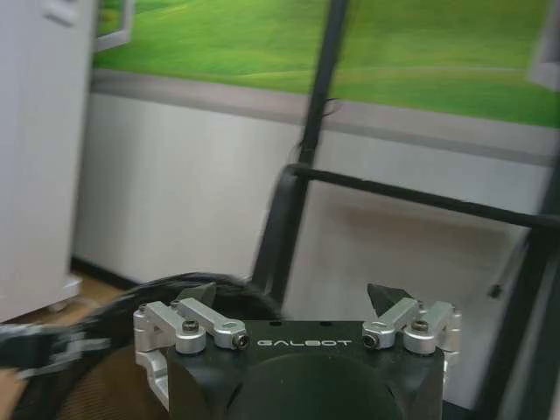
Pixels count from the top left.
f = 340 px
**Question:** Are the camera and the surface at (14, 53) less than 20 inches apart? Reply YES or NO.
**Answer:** NO

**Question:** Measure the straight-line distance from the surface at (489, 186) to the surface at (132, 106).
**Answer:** 43.3 inches

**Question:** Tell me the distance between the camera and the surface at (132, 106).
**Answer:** 45.9 inches

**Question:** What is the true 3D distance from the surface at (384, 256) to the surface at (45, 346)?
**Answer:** 30.9 inches

